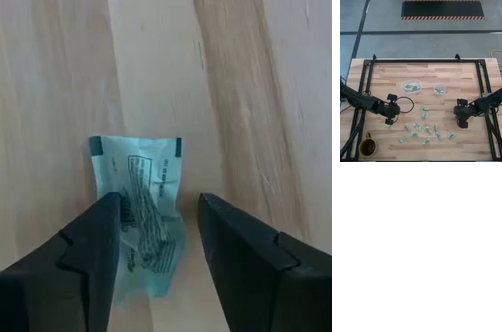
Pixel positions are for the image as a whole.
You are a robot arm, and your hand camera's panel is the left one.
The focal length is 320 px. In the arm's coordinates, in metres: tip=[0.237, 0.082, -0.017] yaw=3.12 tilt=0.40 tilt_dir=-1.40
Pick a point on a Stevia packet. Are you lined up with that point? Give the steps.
Stevia packet: pixel (144, 211)
Going straight down, the gripper lands at: (167, 208)
Offset right in the picture ≈ -0.008 m
Offset up in the picture ≈ 0.000 m
Picture right, in the arm's axes = (cos(yaw), sin(yaw)) = (cos(3.12), sin(3.12)) = (-1.000, 0.022)
Picture up, in the arm's axes = (-sin(yaw), cos(yaw)) = (-0.022, -1.000)
Move = offset right × picture right + offset up × picture up = -0.008 × (-1.000, 0.022) + 0.000 × (-0.022, -1.000) = (0.008, 0.000) m
New position = tip + move = (0.237, 0.082) + (0.008, 0.000) = (0.245, 0.082) m
Length of the move = √(0.008² + 0.000²) = 0.008 m
Lined up (within 0.02 m)? 0.008 < 0.02, so yes
